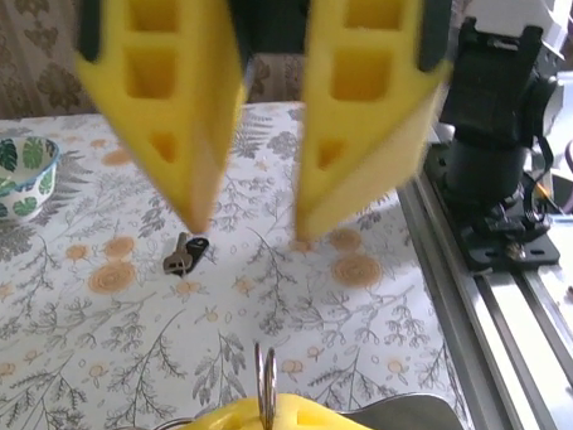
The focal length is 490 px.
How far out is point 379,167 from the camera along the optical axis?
0.096m

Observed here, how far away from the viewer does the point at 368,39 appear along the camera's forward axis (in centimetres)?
9.1

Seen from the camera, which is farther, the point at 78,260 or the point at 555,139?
the point at 555,139

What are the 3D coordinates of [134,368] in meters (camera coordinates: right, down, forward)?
(-0.104, 0.105, 0.325)

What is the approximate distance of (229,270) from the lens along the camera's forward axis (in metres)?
0.404

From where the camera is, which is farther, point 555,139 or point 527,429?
point 555,139

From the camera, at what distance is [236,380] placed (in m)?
0.315

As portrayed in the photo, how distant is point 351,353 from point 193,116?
269mm

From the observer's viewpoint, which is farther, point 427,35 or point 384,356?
point 384,356

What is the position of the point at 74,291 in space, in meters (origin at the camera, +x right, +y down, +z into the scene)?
(-0.174, 0.063, 0.390)

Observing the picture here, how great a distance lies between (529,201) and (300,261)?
20.7cm

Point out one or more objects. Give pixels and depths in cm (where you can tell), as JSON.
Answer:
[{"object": "keyring", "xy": [266, 396]}, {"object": "dark key", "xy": [185, 252], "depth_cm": 41.9}]

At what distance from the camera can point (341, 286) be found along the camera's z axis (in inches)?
15.06

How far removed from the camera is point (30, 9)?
2.150 feet

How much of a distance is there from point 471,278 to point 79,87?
2.005 ft

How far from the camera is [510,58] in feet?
1.170

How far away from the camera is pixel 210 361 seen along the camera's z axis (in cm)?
32.8

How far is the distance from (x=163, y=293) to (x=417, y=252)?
0.211m
